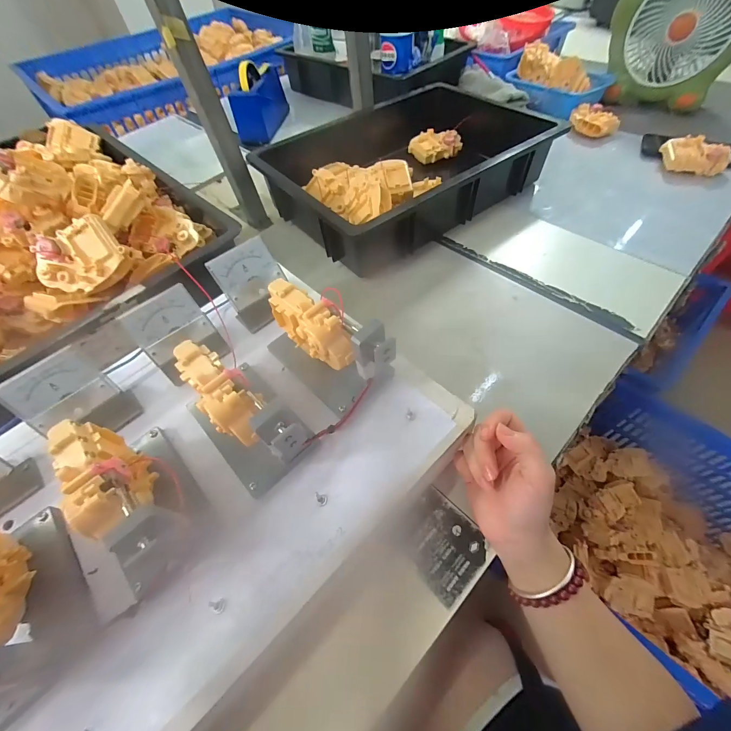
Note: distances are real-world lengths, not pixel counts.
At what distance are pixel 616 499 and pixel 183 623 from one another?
93.1 centimetres

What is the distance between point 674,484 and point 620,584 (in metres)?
0.331

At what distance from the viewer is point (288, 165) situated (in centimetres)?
59.1

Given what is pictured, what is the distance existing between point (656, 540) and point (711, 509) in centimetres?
21.4

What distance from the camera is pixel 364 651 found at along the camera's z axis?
0.269 m

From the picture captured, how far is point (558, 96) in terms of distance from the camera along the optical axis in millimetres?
741

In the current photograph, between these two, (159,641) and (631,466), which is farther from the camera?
(631,466)

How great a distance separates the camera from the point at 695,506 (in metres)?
0.806

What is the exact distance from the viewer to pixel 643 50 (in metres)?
0.722

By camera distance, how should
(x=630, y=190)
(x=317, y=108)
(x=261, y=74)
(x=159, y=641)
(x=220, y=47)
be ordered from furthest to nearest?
(x=220, y=47), (x=317, y=108), (x=261, y=74), (x=630, y=190), (x=159, y=641)

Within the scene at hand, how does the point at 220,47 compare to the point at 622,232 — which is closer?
the point at 622,232

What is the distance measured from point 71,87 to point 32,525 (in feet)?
4.848

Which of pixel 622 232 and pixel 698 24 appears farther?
pixel 698 24

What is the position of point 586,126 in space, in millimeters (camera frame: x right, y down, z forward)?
(460, -496, 698)

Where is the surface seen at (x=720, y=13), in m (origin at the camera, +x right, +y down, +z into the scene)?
(0.681, -0.674, 0.644)

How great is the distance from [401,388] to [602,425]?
880 mm

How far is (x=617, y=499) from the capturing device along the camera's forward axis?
2.631 feet

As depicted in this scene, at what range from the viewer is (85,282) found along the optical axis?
38.9 cm

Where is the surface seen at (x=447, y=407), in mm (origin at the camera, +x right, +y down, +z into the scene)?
(74, 38, 306)

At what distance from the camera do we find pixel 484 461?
0.950 ft

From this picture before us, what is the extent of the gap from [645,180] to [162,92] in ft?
3.894

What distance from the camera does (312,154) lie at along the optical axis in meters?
0.598

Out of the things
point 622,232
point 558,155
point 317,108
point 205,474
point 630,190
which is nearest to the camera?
point 205,474
